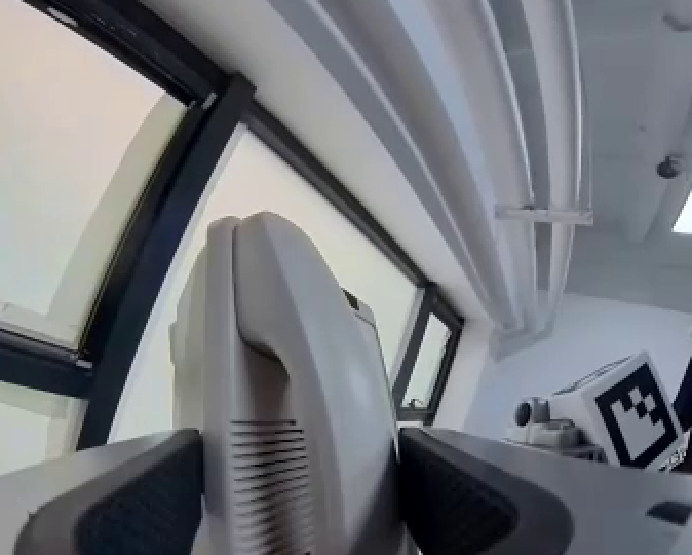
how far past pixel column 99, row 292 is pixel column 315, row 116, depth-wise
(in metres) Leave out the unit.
0.259
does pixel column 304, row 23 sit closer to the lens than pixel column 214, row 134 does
Yes.
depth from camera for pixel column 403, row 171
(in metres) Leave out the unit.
1.018
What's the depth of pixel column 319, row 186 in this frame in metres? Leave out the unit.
1.155
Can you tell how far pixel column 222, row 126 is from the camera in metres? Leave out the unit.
0.724
